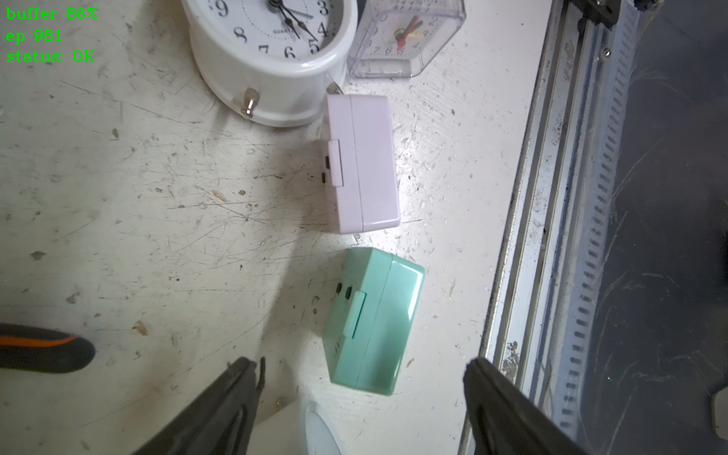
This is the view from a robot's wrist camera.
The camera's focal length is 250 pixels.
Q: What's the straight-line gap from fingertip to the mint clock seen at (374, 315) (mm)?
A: 26 mm
